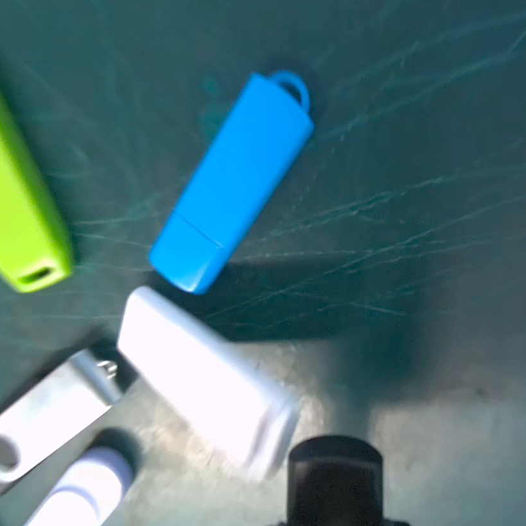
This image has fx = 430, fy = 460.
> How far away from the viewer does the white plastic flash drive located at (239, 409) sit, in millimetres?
116 millimetres
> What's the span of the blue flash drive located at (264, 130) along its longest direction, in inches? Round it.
2 inches
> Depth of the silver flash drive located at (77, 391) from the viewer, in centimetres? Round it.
12 centimetres
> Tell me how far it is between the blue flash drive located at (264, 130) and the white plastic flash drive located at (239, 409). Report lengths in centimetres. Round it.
7 centimetres
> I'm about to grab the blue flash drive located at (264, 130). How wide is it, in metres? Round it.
0.02 metres
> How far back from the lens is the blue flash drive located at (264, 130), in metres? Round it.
0.10 metres
